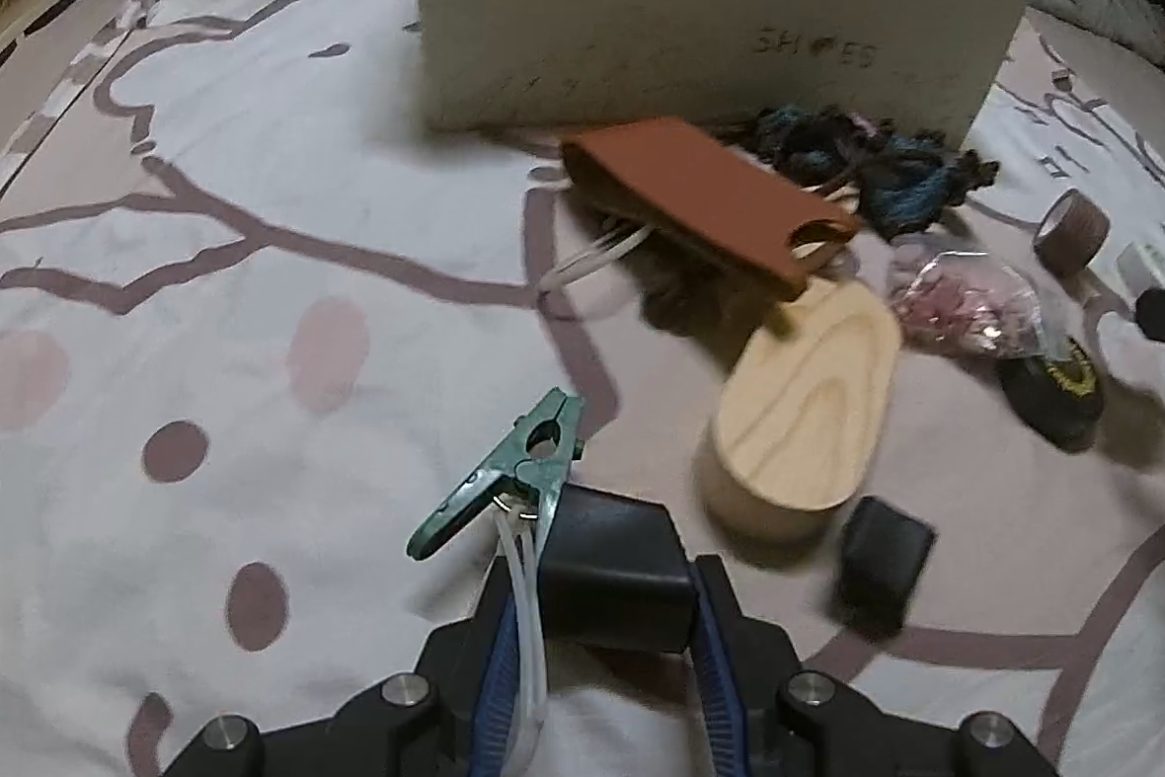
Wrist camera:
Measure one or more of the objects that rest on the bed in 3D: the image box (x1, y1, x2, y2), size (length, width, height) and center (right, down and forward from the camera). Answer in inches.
wooden oval block: [709, 278, 901, 538]; [3.5, 1.7, 0.9]; [2.5, 0.1, 6.5] in

